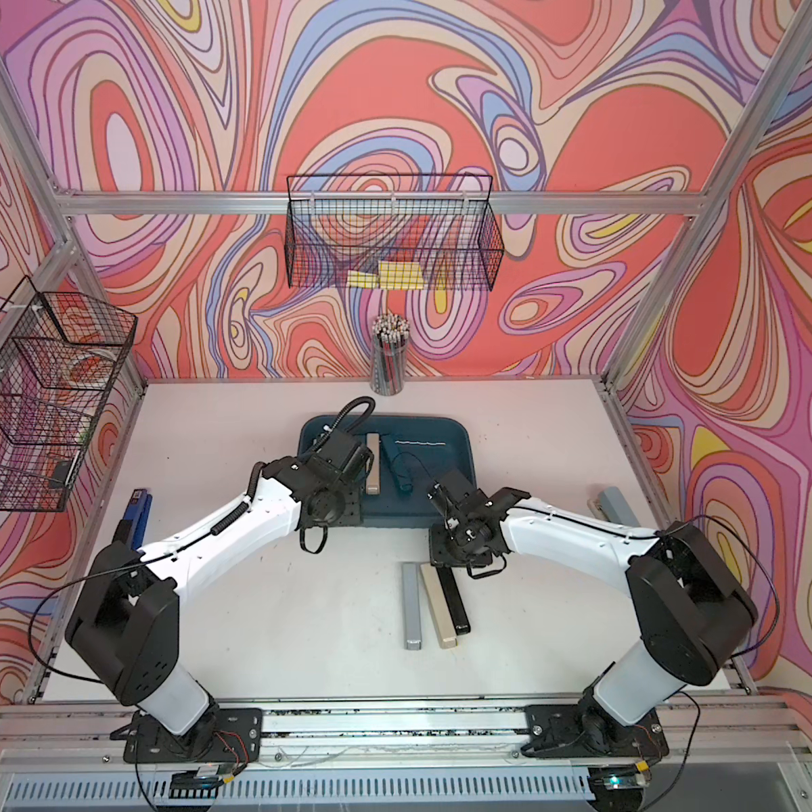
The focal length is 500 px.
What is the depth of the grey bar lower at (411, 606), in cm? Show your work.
Opposite edges: (410, 561), (412, 651)
Actual size ≈ 14.7 cm
Size in the image = √((412 - 410)² + (651 - 561)²) = 90 px
Depth = focal length × actual size / size in the image = 500 × 14.7 / 90 = 81.7 cm
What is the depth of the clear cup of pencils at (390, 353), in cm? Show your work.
Opposite edges: (390, 310), (390, 396)
Actual size ≈ 20.6 cm
Size in the image = 396 - 310 = 86 px
Depth = focal length × actual size / size in the image = 500 × 20.6 / 86 = 119.8 cm
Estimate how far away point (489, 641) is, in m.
0.83
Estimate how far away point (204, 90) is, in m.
0.80
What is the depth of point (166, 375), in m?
1.25
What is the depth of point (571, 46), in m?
0.76
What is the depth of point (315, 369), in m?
1.24
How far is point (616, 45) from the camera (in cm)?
75.8
